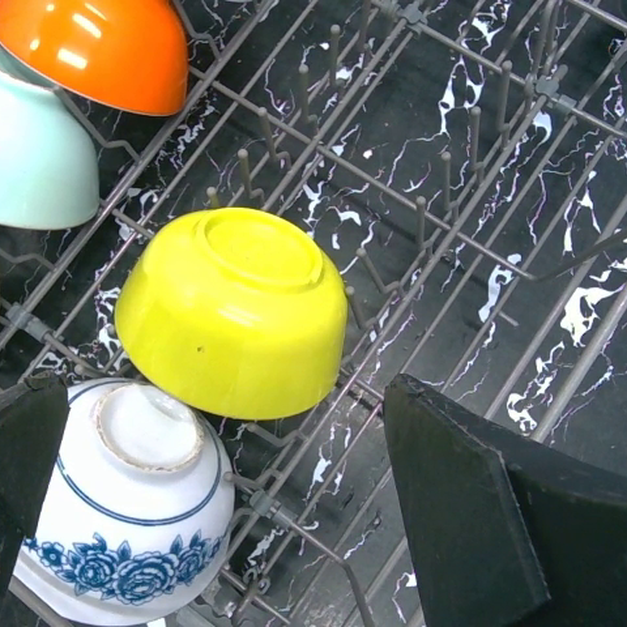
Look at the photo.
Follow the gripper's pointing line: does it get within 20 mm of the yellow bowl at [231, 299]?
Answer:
No
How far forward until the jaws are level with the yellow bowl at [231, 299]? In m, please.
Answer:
Approximately 0.070 m.
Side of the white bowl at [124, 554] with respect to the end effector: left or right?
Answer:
Confirmed: left.
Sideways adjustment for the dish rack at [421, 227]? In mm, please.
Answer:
Just about 126 mm right.
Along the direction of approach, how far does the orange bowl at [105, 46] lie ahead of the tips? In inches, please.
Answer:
Estimated 8.5 in.
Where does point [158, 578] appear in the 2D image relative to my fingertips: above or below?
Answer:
Point [158, 578] appears below the fingertips in the 2D image.
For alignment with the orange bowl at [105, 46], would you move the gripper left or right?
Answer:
left
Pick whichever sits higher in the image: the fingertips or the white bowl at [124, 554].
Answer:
The fingertips are higher in the image.
